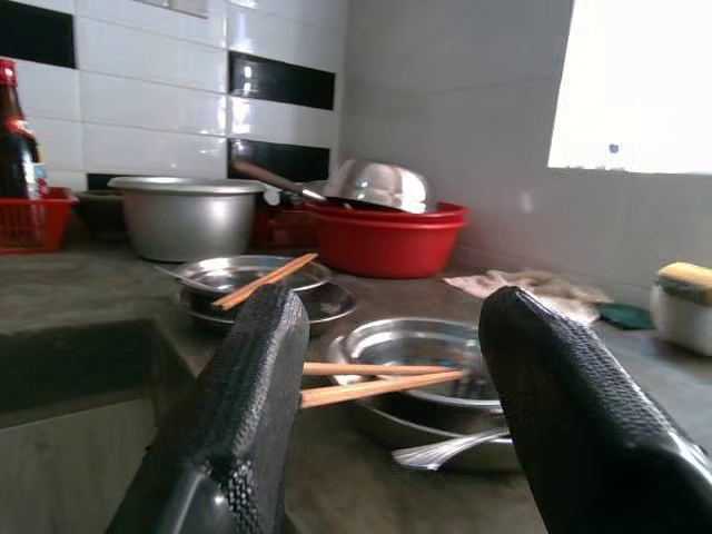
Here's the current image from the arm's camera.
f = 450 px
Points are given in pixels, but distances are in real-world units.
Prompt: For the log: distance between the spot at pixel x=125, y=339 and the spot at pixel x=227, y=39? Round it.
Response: 78 cm

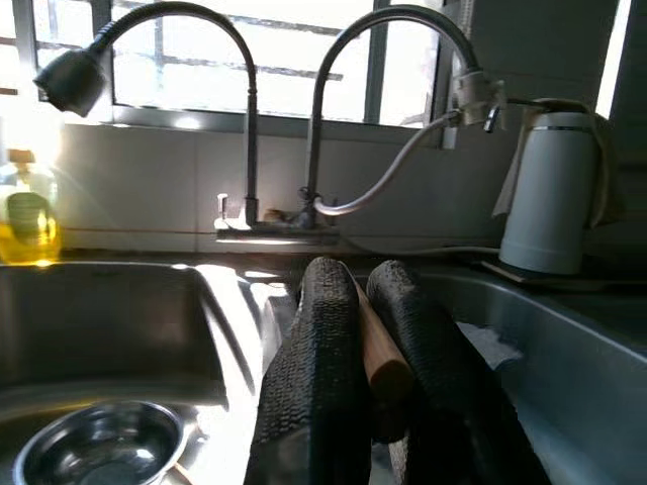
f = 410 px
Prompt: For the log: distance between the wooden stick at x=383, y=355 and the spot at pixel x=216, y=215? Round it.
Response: 62 cm

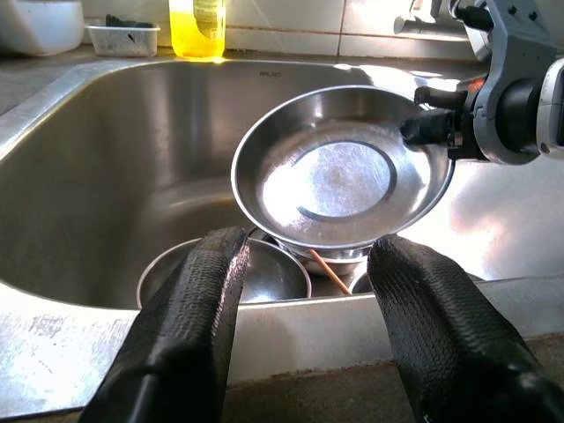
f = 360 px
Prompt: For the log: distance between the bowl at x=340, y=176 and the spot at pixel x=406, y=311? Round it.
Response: 23 cm

